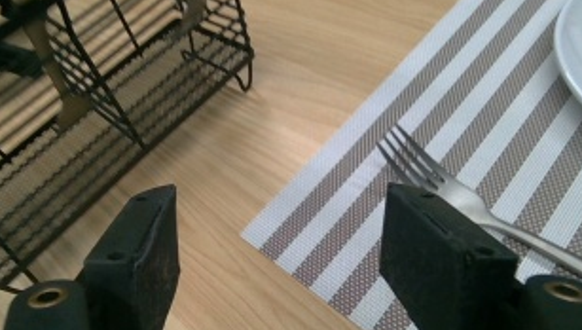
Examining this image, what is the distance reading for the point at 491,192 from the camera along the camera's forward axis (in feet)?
0.718

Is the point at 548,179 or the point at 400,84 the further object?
the point at 400,84

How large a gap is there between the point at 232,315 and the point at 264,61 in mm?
184

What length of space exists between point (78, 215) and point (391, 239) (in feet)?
0.568

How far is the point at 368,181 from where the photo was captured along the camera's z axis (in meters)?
0.232

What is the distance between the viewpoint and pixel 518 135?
0.778ft

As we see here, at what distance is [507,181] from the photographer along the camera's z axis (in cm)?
22.2

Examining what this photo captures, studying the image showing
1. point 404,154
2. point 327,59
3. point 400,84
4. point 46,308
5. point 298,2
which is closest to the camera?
point 46,308

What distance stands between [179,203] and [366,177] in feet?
0.358

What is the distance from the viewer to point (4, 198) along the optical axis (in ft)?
0.850

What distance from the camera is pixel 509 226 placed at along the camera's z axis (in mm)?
201

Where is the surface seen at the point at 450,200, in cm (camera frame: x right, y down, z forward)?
(7.9, 1.8, 21.6)

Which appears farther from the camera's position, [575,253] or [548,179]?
[548,179]

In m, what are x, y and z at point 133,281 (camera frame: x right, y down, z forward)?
(-0.026, 0.019, 0.065)

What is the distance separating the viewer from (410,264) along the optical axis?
90mm

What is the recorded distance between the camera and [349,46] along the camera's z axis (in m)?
0.300

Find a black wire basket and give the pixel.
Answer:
[65,91]

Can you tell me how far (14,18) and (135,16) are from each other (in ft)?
0.761

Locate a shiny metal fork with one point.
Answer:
[454, 194]

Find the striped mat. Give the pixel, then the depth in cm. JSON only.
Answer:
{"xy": [510, 129], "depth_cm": 24.0}
